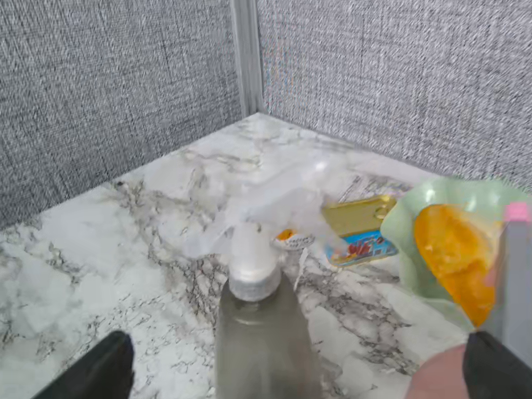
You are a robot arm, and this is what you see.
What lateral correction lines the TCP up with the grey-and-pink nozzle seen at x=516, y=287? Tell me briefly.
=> Estimate: 10.3cm right.
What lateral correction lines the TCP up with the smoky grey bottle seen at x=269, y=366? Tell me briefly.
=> Estimate: 2.1cm left.
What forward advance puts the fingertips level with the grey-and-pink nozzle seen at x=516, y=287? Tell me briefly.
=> 6.2cm along the approach axis.
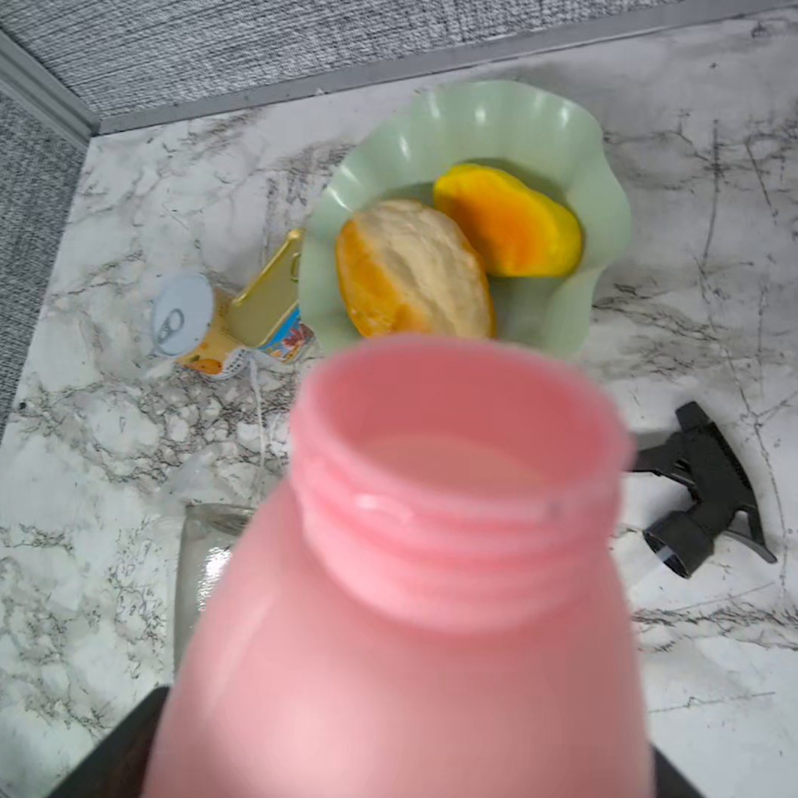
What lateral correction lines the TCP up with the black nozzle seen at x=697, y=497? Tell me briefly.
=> Estimate: 18.9cm right.
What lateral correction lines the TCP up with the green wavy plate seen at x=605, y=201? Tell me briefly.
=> Estimate: 13.9cm right.
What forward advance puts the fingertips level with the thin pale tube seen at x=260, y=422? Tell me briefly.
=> 35.3cm along the approach axis.
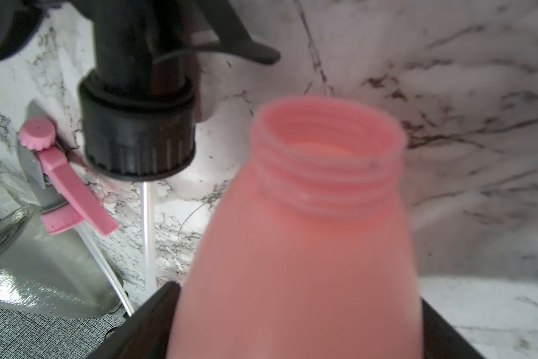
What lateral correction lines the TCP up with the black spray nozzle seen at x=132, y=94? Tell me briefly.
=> Estimate: 4.1cm left.
